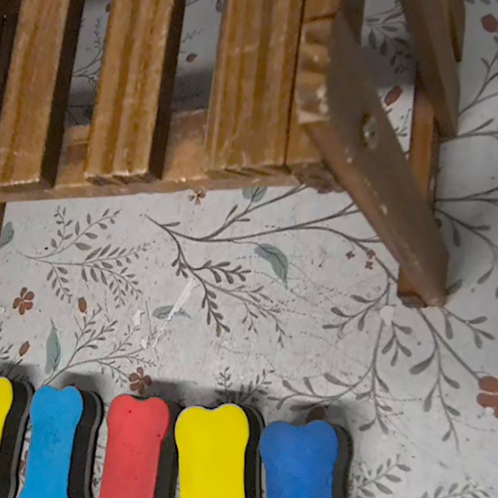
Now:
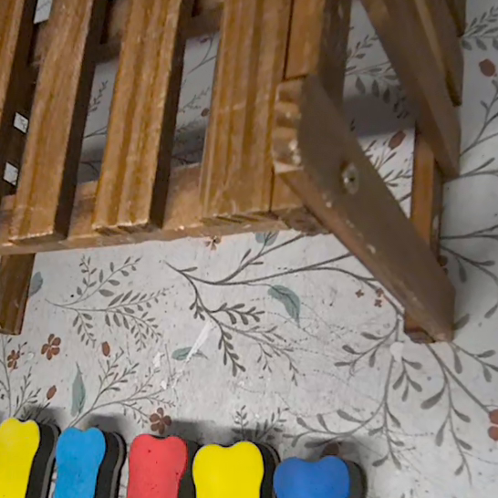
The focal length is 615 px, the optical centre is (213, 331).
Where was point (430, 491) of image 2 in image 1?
[416, 456]
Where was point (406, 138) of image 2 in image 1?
[403, 94]
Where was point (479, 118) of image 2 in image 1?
[479, 76]
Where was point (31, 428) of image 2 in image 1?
[3, 385]
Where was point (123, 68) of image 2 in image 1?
[119, 1]
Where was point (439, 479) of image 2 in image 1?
[426, 444]
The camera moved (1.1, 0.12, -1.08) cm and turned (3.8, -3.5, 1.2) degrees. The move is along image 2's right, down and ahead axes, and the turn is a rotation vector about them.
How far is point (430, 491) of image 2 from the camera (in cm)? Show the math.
Same point in image 1: (416, 456)
Lens distortion: small, but non-square pixels can throw off triangulation
Depth by eye ≈ 26.9 cm
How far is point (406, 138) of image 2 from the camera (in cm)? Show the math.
Same point in image 1: (403, 94)
Lens distortion: small, but non-square pixels can throw off triangulation
Depth by eye ≈ 31.5 cm
